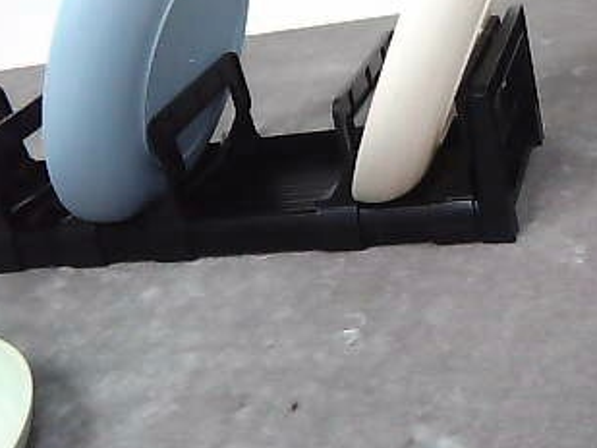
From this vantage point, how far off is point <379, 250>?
About 44.2 centimetres.

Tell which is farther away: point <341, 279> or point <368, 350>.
Point <341, 279> is more distant.

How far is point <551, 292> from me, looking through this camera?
36.6 centimetres or so.

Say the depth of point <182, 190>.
Roughly 48.2 centimetres from the viewpoint.

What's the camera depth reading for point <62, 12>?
Approximately 38.9 centimetres.

